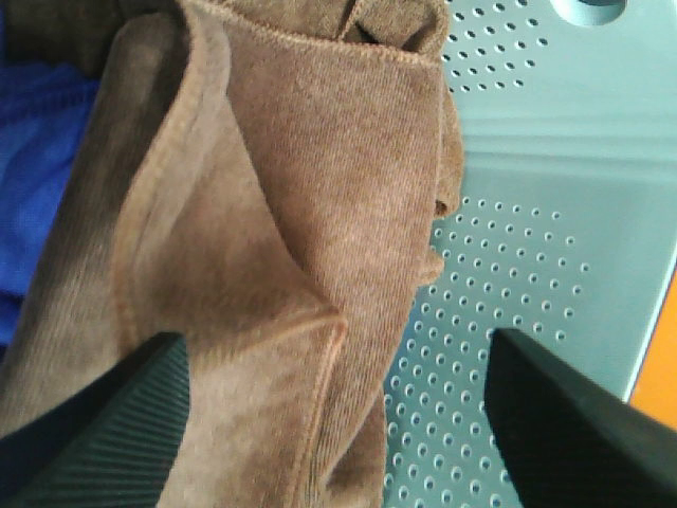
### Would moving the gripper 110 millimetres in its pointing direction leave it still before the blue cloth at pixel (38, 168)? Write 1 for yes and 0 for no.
0

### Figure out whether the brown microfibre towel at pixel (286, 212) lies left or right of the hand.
Left

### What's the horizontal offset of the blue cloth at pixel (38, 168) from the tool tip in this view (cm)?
8.4 centimetres to the left

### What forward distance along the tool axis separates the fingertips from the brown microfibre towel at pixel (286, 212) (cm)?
Roughly 10.4 centimetres

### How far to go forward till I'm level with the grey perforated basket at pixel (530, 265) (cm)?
Roughly 12.1 centimetres

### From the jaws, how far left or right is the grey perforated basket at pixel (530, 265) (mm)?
93 millimetres to the right

